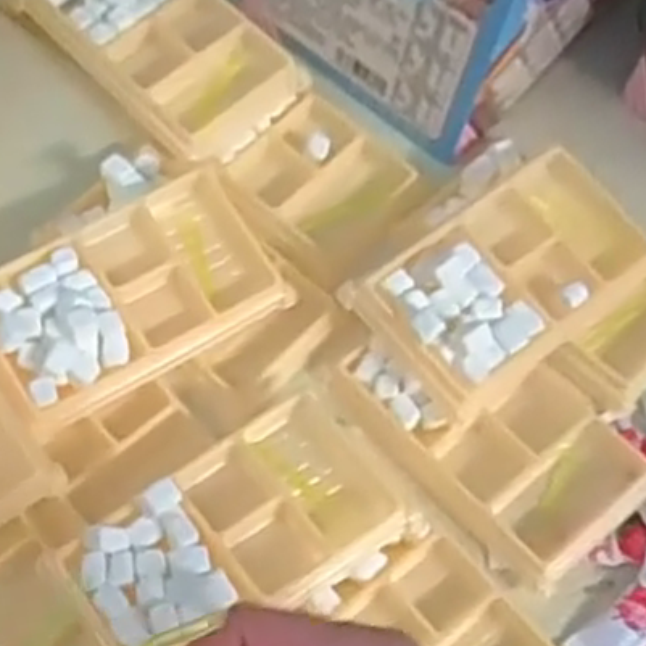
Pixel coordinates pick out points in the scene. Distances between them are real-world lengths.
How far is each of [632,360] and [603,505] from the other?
77 mm

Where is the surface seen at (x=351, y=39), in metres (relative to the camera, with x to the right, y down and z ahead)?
(0.013, -0.136, 0.546)

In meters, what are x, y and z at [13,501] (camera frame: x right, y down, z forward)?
(-0.126, 0.073, 0.431)

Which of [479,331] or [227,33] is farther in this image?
[227,33]

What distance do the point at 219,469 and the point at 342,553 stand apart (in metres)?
0.06

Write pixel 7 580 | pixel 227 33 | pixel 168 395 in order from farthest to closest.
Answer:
1. pixel 227 33
2. pixel 168 395
3. pixel 7 580

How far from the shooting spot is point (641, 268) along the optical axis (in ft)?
1.71

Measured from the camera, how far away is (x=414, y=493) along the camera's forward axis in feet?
1.58

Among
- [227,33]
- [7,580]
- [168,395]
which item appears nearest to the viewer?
[7,580]

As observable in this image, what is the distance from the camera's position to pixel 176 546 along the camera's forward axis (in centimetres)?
42.5

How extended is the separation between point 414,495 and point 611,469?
8.4 cm

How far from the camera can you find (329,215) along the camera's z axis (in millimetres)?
533

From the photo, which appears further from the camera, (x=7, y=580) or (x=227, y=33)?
(x=227, y=33)

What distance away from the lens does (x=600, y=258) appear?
526 mm

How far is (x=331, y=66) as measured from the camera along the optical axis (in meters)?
0.57

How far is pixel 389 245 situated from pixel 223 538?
173 millimetres

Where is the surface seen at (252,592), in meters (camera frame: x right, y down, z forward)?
(-0.027, 0.105, 0.418)

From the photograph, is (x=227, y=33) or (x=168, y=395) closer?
(x=168, y=395)

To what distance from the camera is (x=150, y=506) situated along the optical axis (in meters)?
0.43

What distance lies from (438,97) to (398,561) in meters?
0.22

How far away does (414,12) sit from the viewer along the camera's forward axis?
50.7 cm

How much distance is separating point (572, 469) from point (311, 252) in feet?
0.50

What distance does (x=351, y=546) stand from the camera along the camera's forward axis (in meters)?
0.43
